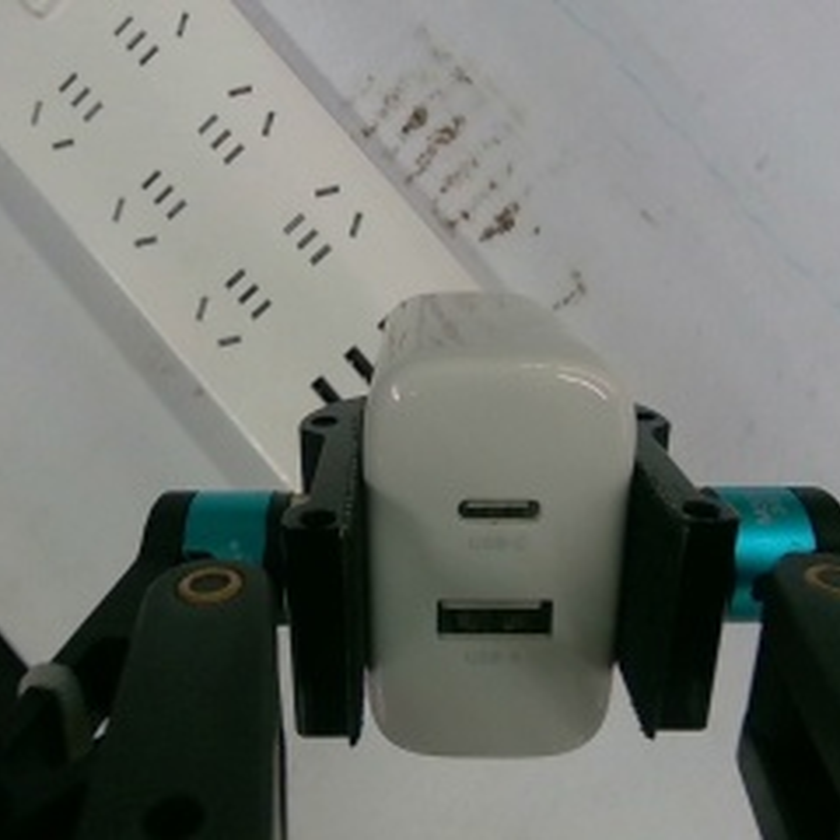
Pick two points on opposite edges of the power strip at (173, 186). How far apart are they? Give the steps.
Actual size ~ 8.4 cm
Opposite edges: (95, 255), (296, 80)
Size in the image = sqrt((296 - 95)**2 + (255 - 80)**2) = 267 px
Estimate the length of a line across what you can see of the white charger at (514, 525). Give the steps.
Actual size ~ 3.0 cm
Opposite edges: (369, 525), (624, 525)
Size in the image = 624 - 369 = 255 px
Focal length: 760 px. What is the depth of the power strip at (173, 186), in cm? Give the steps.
Distance from the camera = focal length * actual size / size in the image = 760 * 8.4 / 267 = 23.9 cm
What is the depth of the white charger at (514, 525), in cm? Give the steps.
Distance from the camera = focal length * actual size / size in the image = 760 * 3.0 / 255 = 8.9 cm
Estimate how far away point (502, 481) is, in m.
0.088
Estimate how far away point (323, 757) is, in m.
0.272
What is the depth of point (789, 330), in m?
0.244
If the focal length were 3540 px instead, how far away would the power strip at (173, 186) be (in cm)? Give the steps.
Distance from the camera = focal length * actual size / size in the image = 3540 * 8.4 / 267 = 111.4 cm
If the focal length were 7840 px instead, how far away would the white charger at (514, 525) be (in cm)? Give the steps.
Distance from the camera = focal length * actual size / size in the image = 7840 * 3.0 / 255 = 92.2 cm
